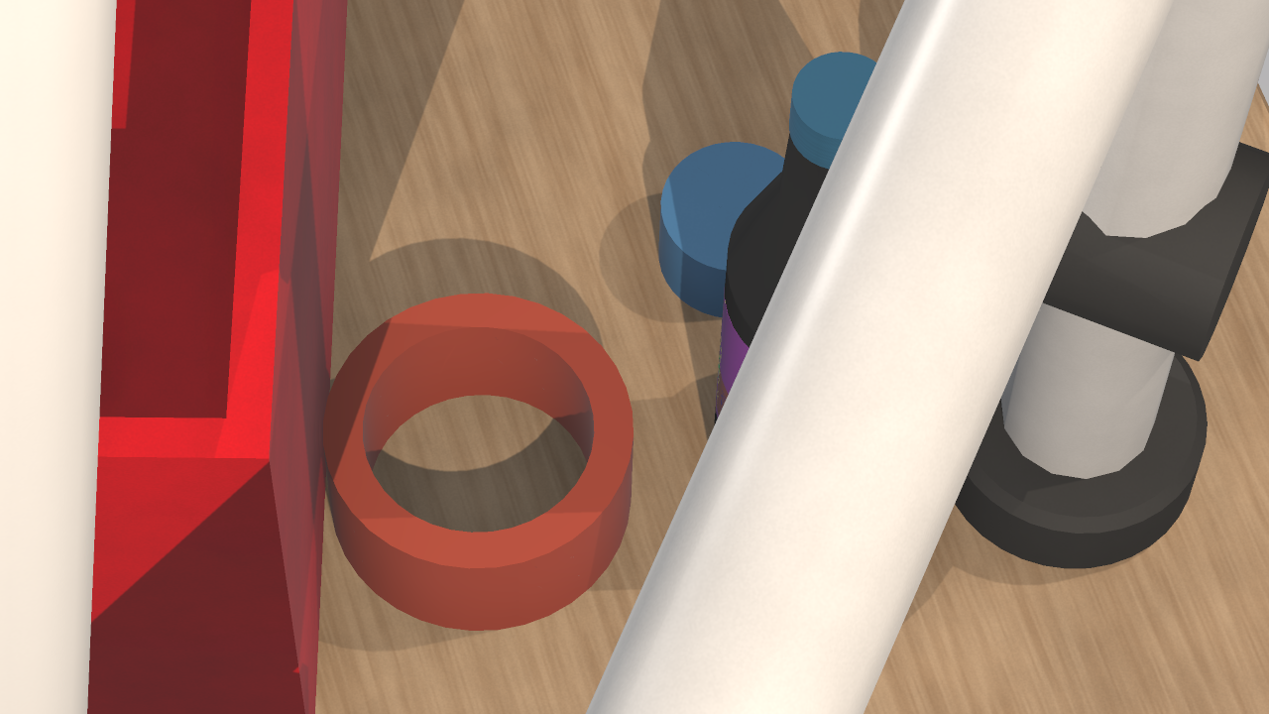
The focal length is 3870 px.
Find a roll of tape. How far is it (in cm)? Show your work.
Pixel: (479, 363)
Edges: (478, 294), (478, 630)
Size in pixels = 630 − 294 = 336 px
Real size ≈ 11.2 cm
Distance from the camera = focal length × real size ÷ size in pixels = 3870 × 11.2 ÷ 336 = 129.0 cm
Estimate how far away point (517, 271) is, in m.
1.352
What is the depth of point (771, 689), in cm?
75.9
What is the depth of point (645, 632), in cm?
77.0
